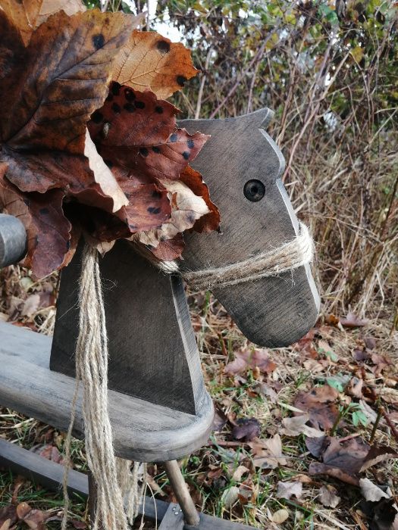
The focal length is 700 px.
[INFO] larger of pair the rope wrapped around muzzle at (257, 265) and the curled dry leaf at (152, 169): The curled dry leaf.
[INFO] the wooden dowel peg at (182, 494) compared to the curled dry leaf at (152, 169), nearer: The curled dry leaf.
[INFO] the wooden horse neck at (136, 332) width, estimated: 15.0 centimetres.
[INFO] distance the wooden dowel peg at (182, 494) to the rope wrapped around muzzle at (257, 265): 37.8 centimetres.
[INFO] measured distance the curled dry leaf at (152, 169) to the wooden horse neck at (136, 332): 18.4 centimetres.
